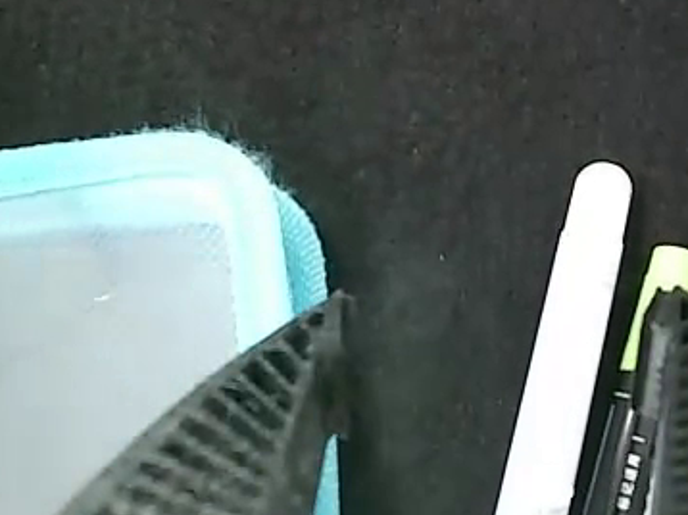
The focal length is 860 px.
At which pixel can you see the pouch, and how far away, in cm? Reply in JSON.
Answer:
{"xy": [16, 337], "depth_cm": 20.2}

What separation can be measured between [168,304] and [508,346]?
7.4 cm

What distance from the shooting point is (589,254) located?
161 millimetres

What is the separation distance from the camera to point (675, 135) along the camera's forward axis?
173mm

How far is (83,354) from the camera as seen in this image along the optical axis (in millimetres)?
197

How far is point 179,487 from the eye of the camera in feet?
0.311

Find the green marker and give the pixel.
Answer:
(665, 277)

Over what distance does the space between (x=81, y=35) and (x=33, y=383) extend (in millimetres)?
83

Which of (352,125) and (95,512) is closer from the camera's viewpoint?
(95,512)

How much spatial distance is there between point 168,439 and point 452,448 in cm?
8.1

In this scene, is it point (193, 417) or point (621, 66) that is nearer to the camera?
point (193, 417)

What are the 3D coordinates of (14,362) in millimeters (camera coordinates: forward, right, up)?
(201, -71, -23)

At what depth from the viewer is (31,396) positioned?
197mm

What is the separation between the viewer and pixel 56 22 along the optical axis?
0.222 m

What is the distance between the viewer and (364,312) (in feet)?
0.595

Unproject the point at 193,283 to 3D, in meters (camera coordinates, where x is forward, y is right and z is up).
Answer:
(0.194, -0.032, -0.006)

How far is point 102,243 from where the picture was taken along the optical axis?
0.198m

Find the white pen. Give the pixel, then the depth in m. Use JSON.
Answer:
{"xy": [552, 394], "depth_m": 0.156}
